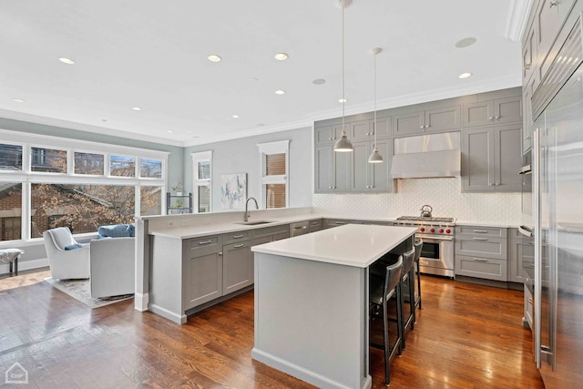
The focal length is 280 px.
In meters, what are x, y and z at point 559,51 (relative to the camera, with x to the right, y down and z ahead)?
(1.48, -0.79, 1.56)

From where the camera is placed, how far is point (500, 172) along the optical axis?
13.4 ft

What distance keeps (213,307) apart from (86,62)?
3277mm

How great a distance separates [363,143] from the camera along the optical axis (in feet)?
17.1

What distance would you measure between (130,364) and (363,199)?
171 inches

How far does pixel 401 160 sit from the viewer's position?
4723mm

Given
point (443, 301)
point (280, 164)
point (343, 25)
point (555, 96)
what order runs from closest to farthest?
point (555, 96) → point (343, 25) → point (443, 301) → point (280, 164)

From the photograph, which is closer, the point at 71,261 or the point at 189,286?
the point at 189,286

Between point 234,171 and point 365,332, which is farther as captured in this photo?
point 234,171

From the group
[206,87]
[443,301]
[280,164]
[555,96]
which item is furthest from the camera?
[280,164]

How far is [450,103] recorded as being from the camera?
443 centimetres

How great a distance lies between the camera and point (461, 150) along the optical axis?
434 centimetres

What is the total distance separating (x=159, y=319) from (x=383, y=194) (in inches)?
159

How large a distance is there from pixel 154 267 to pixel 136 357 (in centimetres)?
107

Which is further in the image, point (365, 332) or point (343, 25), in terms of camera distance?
point (343, 25)

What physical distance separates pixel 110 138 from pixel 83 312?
4.82 m

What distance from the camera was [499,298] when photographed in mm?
3553

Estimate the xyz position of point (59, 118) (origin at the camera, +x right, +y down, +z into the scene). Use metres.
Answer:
(-4.71, -1.53, 5.75)

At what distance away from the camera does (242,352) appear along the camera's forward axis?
7.83ft

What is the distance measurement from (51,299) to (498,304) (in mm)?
5497

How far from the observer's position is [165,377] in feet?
6.74

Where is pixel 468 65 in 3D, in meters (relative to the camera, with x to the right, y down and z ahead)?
(2.22, -1.62, 3.55)

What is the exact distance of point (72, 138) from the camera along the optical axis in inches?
237
